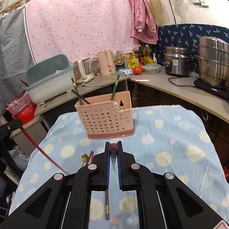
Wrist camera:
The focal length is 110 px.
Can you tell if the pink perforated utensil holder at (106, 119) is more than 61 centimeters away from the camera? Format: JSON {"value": false}
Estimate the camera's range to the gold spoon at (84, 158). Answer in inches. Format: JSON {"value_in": 13.4}
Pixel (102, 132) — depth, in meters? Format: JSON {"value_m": 0.400}
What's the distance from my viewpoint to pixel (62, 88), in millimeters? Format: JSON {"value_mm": 755}
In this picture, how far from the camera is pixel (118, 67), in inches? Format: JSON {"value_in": 43.9}
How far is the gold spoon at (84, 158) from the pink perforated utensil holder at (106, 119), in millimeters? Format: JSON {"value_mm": 151}
